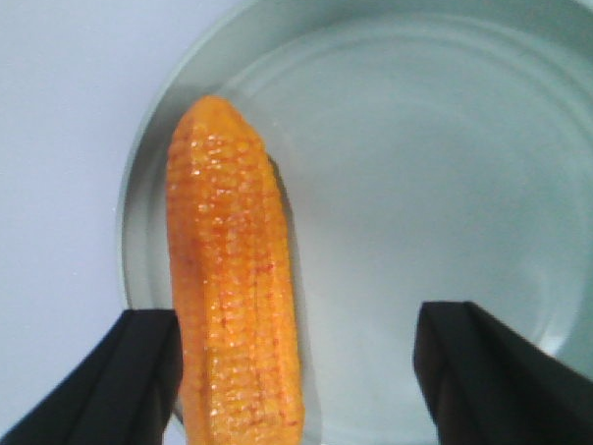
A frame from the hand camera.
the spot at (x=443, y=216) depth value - 18 cm
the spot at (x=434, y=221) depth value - 18 cm
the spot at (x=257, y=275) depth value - 16 cm
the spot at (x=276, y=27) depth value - 17 cm
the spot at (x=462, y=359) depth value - 9 cm
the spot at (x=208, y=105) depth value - 17 cm
